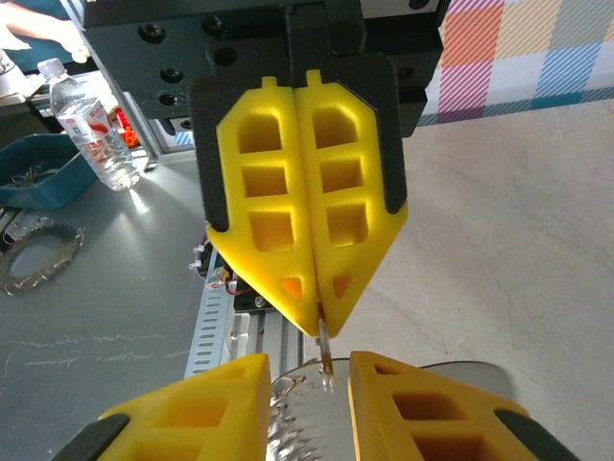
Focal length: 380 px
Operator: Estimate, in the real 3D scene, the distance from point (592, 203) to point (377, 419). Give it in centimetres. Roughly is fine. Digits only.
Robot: 57
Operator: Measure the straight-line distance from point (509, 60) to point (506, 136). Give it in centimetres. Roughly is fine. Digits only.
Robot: 15
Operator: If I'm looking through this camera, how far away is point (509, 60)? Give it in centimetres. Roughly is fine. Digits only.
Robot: 65
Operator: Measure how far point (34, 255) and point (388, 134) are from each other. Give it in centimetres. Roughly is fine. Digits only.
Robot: 69
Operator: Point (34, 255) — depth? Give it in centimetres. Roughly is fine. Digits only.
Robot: 61
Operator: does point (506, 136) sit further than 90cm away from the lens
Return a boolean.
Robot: false
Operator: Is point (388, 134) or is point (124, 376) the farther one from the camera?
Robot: point (124, 376)
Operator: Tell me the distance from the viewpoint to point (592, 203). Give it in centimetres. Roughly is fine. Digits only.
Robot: 49
